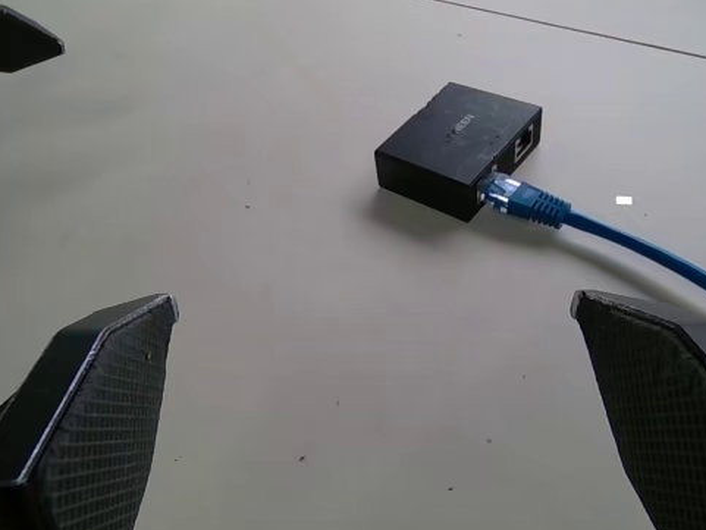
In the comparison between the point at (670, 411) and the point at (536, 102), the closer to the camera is the point at (670, 411).
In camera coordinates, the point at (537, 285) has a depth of 0.200 meters.
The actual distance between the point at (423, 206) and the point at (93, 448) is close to 0.188 meters.
